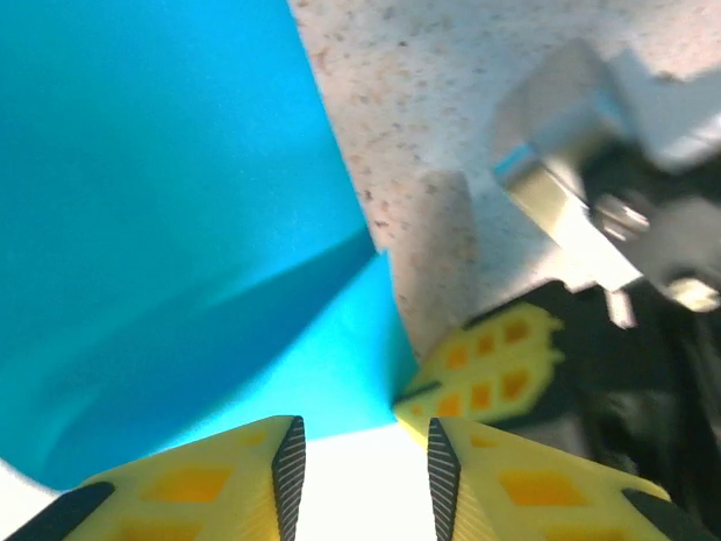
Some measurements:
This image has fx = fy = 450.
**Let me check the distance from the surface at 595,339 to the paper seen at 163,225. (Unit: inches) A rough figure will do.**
It's about 4 in.

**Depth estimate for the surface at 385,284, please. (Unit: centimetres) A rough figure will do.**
I'd say 14 cm.

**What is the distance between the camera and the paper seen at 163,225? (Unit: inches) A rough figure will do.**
I'd estimate 4 in.

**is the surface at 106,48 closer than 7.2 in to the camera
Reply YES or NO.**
YES

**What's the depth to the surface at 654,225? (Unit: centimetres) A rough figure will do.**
The surface at 654,225 sits about 7 cm away.

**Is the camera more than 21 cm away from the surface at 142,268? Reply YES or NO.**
NO

